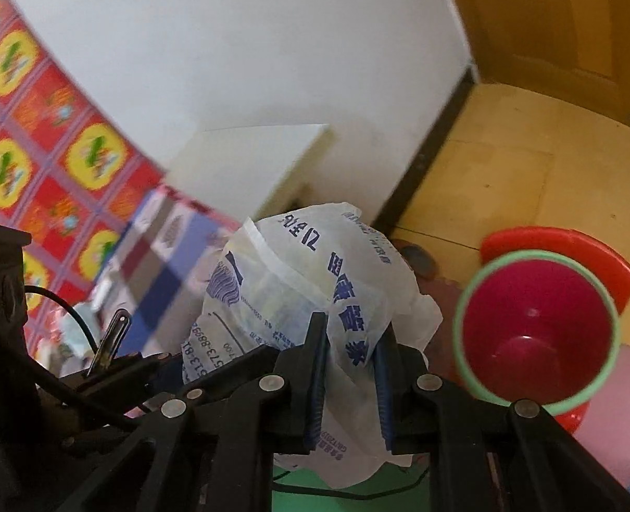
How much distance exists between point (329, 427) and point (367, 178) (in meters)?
0.974

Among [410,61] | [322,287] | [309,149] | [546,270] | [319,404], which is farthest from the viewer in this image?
[410,61]

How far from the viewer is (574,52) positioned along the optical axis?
732 mm

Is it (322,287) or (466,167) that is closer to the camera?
(322,287)

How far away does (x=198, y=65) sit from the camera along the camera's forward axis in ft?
1.841

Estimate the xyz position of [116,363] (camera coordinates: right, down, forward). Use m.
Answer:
(-0.115, 0.062, 0.151)

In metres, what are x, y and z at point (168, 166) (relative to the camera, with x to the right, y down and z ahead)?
(-0.309, -0.180, 0.600)

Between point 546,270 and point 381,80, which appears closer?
point 546,270

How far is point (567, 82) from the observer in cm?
87.3

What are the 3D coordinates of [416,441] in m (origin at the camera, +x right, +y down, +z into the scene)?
(0.022, 0.044, 0.064)

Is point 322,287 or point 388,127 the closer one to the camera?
point 322,287

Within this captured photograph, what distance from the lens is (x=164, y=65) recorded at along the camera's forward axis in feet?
1.687

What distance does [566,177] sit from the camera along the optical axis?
853mm

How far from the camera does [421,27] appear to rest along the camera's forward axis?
962 millimetres

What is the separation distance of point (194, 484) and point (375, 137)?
3.431 ft

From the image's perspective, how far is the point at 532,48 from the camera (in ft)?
2.942

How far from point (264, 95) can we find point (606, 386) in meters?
1.138

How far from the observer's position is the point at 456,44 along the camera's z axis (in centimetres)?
114.8

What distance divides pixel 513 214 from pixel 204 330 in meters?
1.070

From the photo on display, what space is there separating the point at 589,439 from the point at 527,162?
0.979 m

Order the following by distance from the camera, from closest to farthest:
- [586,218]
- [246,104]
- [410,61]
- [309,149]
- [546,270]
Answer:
[309,149] → [546,270] → [246,104] → [586,218] → [410,61]

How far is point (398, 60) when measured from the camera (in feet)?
3.088

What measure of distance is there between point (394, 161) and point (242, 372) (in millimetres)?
1070
